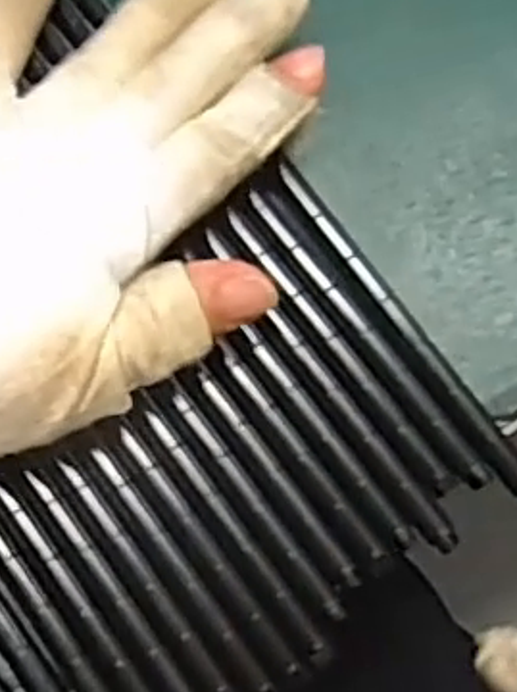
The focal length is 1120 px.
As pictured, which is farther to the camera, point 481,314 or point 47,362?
point 481,314

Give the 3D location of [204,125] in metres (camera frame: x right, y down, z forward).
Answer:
(-0.013, -0.054, 0.273)

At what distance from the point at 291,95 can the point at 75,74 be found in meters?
0.055

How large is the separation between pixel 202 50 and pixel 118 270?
64 mm

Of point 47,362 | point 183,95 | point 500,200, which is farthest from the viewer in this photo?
point 500,200

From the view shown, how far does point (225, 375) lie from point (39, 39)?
0.345ft

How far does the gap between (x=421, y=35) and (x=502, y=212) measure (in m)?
0.057

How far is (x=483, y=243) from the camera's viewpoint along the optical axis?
0.997ft

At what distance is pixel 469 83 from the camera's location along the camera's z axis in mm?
315

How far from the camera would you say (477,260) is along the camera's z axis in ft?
0.993

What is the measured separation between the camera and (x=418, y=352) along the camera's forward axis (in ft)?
0.949

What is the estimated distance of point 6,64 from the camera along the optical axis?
0.283 metres

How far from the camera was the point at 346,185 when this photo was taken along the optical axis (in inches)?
11.93

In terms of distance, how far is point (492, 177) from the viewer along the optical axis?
30.9 cm

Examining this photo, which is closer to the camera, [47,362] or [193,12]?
[47,362]

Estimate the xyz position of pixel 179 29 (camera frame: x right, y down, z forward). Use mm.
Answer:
(-20, -82, 284)

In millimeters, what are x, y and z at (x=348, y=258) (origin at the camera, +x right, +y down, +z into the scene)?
(23, -23, 293)

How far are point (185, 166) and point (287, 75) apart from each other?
0.121ft

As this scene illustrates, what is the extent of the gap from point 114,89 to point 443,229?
9.6 centimetres

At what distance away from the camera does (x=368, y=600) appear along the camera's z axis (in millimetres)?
479

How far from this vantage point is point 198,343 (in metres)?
0.256

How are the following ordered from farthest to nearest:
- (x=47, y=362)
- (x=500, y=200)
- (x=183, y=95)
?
(x=500, y=200) > (x=183, y=95) > (x=47, y=362)
